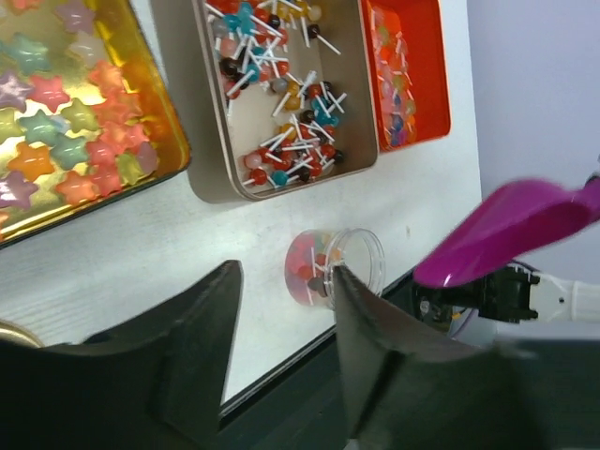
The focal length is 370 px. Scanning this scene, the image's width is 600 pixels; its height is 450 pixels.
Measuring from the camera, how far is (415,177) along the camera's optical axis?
55.8cm

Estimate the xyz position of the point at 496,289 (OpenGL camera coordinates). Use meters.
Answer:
(0.286, -0.087, -0.528)

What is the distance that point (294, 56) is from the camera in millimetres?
362

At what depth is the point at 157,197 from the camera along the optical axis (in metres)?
0.268

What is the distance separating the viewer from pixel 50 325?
220 millimetres

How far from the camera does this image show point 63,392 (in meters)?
0.046

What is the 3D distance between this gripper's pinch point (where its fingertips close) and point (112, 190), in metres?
0.150

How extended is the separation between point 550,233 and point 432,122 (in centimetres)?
30.8

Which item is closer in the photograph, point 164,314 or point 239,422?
point 164,314

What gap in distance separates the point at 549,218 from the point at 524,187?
0.026 metres

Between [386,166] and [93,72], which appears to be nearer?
[93,72]

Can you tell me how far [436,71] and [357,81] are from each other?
18.8cm

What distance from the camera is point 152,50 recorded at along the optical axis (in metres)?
0.262

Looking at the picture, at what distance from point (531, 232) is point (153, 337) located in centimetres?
25.3

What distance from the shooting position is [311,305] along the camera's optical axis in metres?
0.366

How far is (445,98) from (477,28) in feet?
1.230

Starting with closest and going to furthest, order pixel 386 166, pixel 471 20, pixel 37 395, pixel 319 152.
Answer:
1. pixel 37 395
2. pixel 319 152
3. pixel 386 166
4. pixel 471 20

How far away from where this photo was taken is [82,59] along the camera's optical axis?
222mm

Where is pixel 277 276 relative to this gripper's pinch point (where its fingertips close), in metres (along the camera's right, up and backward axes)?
(-0.015, -0.028, -0.205)

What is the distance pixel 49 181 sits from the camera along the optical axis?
21.2cm

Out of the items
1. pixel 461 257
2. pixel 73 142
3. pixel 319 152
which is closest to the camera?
pixel 73 142

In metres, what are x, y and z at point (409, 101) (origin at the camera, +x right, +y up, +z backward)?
(0.156, 0.178, -0.514)

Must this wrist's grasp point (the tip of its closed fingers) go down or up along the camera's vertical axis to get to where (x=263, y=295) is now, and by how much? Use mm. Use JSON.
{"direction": "down", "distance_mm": 45}

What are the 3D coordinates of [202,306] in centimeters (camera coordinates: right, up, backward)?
(-2.5, -2.0, -9.7)

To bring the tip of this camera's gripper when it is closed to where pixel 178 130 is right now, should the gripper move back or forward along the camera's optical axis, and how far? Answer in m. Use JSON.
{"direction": "forward", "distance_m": 0.075}

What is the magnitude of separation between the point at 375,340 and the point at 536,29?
2.757 feet

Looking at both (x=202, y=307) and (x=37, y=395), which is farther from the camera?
(x=202, y=307)
